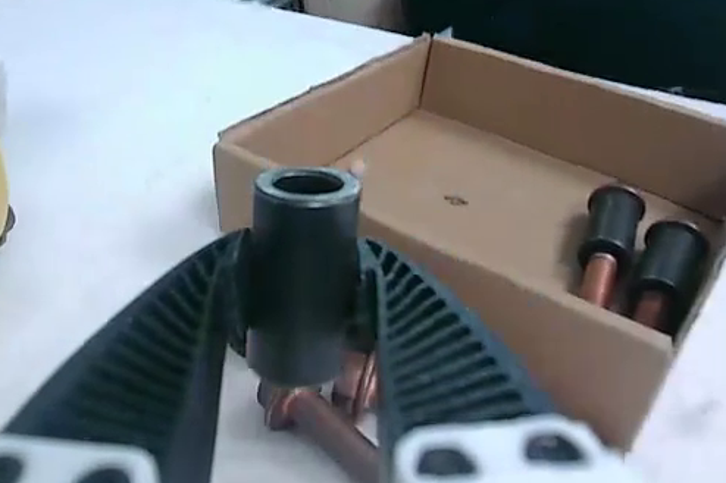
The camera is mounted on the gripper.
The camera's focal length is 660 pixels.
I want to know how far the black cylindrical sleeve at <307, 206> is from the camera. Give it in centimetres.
11.2
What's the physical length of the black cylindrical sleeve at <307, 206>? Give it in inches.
1.6
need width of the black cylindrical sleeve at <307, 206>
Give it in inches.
0.8
